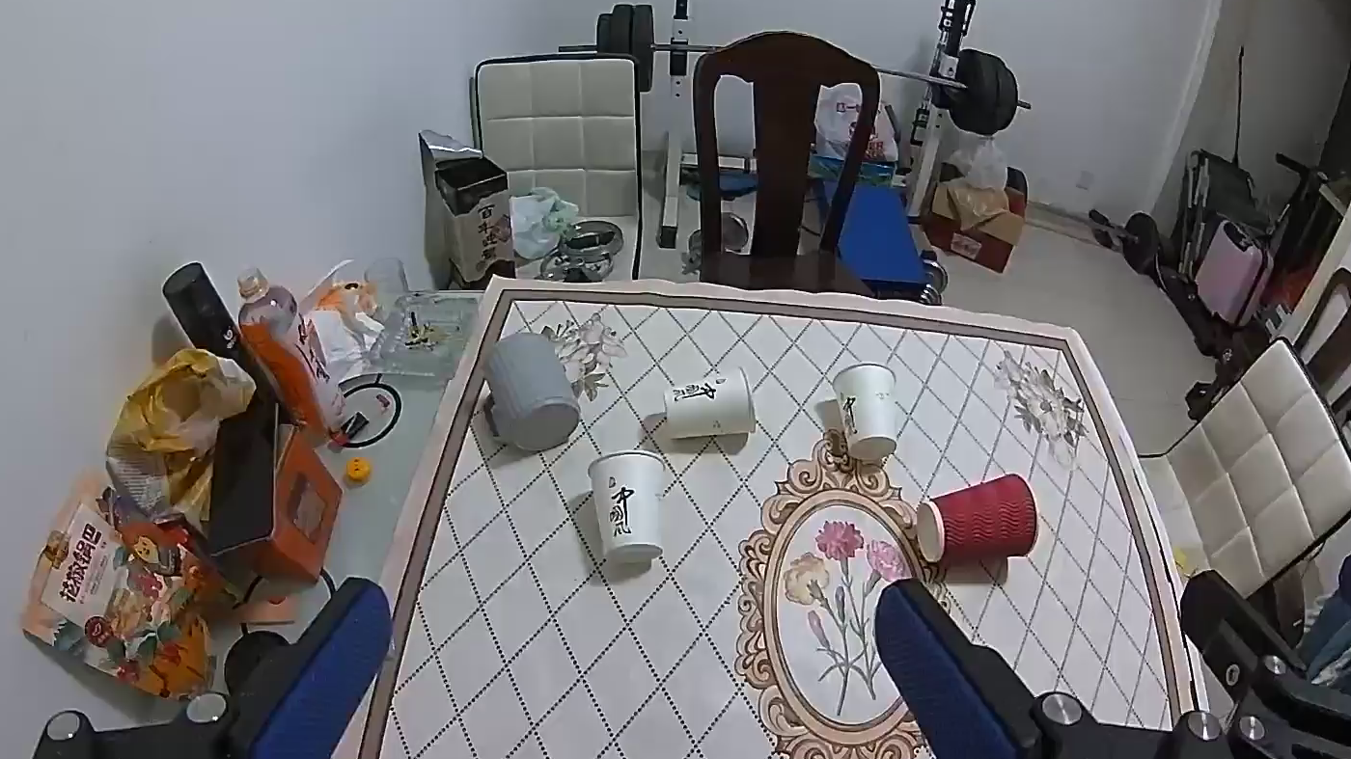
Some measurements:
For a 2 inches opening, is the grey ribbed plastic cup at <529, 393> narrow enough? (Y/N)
N
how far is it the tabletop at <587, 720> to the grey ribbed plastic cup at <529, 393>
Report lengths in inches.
roughly 12.7 inches
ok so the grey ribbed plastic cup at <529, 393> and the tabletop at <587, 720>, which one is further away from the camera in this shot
the grey ribbed plastic cup
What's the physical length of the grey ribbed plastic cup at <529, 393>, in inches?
roughly 5.1 inches
